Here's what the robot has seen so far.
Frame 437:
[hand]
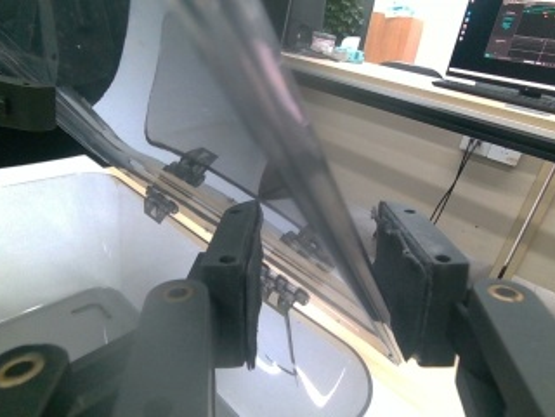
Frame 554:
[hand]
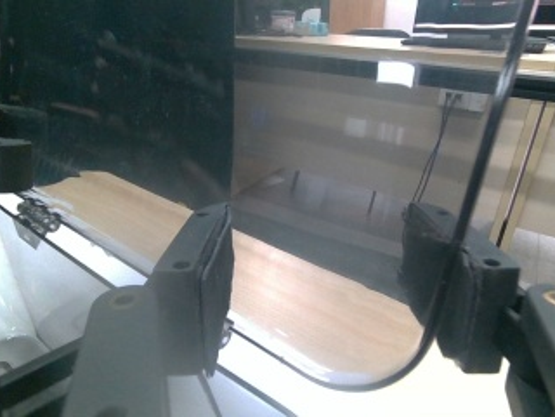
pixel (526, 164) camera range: 1074 mm
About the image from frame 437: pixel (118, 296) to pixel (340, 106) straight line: 1296 mm
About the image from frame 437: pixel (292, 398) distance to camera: 185 mm
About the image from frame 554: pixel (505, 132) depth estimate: 1069 mm
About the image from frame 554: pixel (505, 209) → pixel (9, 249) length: 1282 mm
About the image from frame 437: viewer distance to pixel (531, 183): 1100 mm
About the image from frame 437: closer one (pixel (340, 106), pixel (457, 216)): Pixel (457, 216)
